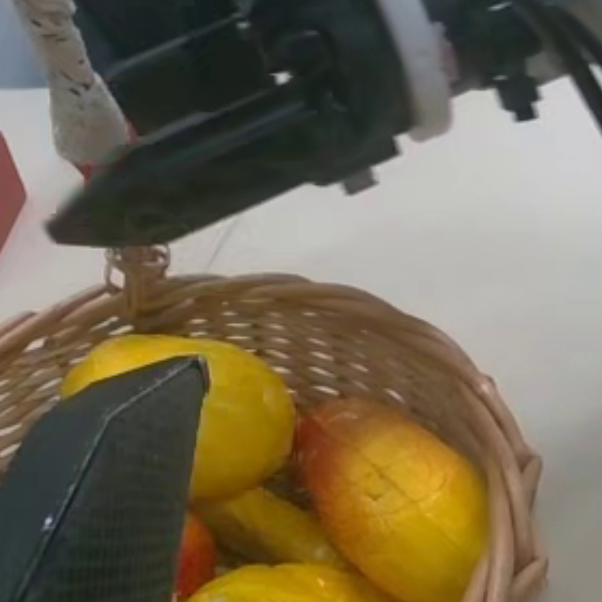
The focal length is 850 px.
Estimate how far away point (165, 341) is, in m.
0.263
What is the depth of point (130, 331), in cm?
27.4
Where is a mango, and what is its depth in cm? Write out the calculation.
Pixel: (391, 499)
Edges: (344, 558), (437, 436)
Apparent span = √((437 − 344)² + (558 − 436)²) = 153 px
Real span ≈ 4.2 cm
Depth = focal length × real span ÷ apparent span = 850 × 4.2 ÷ 153 = 23.3 cm
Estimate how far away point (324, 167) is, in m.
0.214
